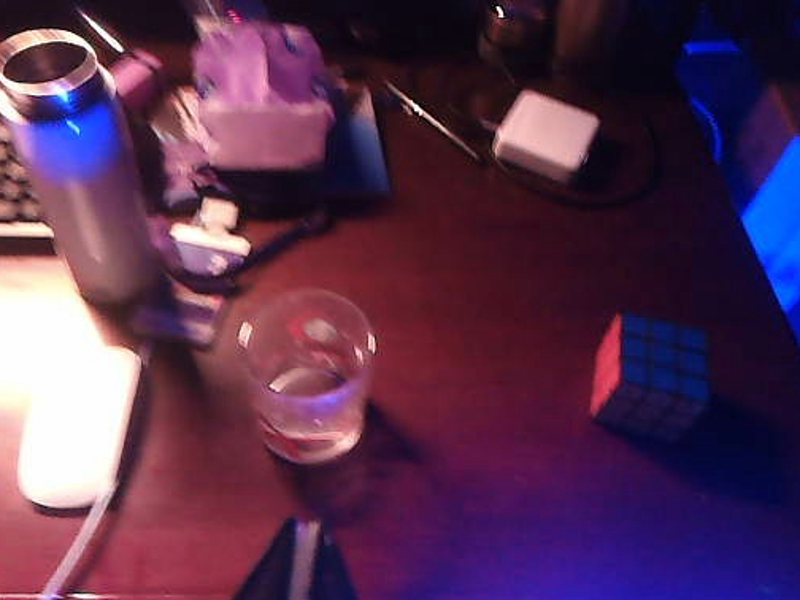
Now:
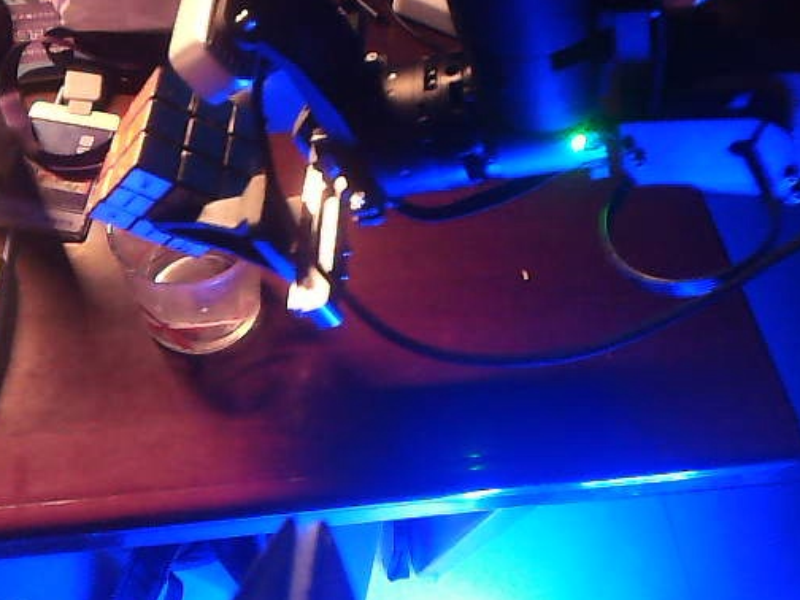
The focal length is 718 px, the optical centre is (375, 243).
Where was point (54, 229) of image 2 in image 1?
[186, 338]
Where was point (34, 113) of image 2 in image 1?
[176, 234]
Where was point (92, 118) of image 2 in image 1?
[226, 241]
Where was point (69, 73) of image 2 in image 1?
[208, 202]
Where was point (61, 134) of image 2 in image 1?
[198, 254]
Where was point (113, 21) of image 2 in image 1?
[250, 159]
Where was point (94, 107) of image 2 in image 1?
[228, 231]
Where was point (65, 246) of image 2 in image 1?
[194, 354]
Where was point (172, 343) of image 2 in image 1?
[283, 451]
